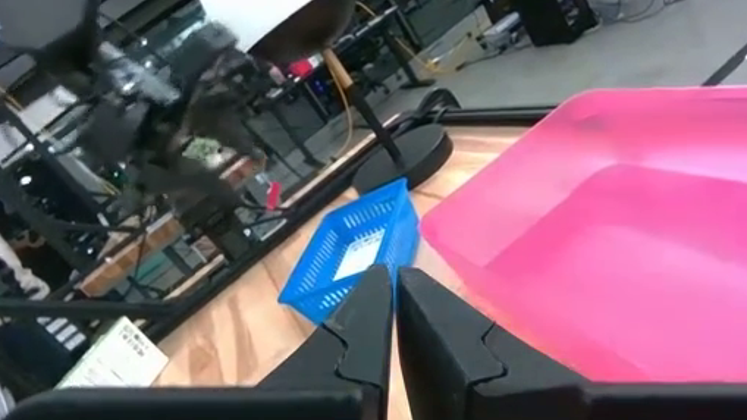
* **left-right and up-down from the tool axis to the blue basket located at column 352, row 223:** 0.6 inches left, 5.9 inches down
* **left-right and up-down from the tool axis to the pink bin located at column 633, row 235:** 7.1 inches right, 3.0 inches down
